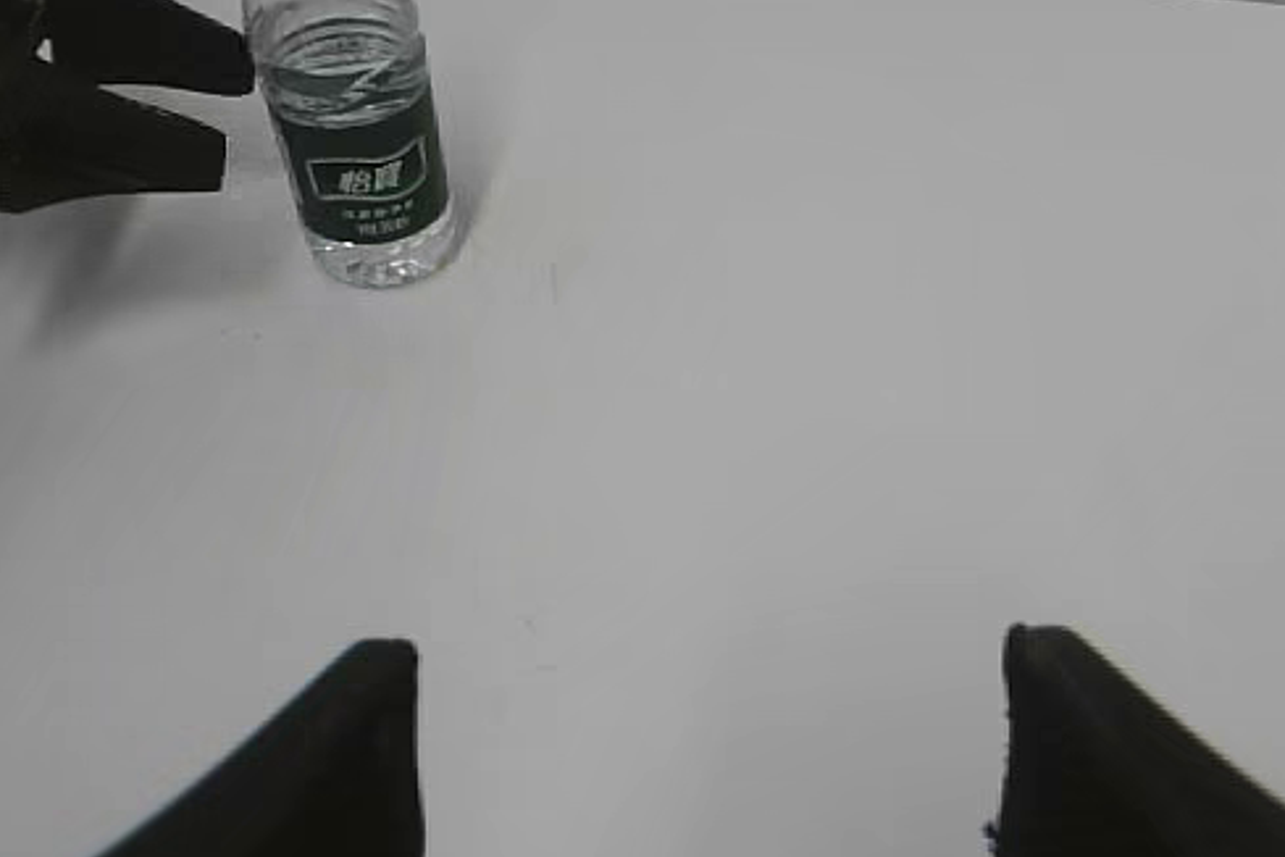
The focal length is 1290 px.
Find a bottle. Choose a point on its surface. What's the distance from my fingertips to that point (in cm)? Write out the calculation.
Where the fingertips would meet: at (719, 736), depth ≈ 12.1 cm
Bottle: at (337, 43), depth ≈ 42.1 cm
Forward = object depth - fingertip depth = 42.1 - 12.1 = 30.0 cm
Right of the fingertips ≈ -12.7 cm
Down from the fingertips ≈ -16.3 cm
Straight-line distance = √(forward² + right² + down²) = √(30.0² + (-12.7)² + (-16.3)²) = 36.4 cm
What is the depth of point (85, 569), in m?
0.411
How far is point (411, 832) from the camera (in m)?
0.114
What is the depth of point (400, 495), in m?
0.436
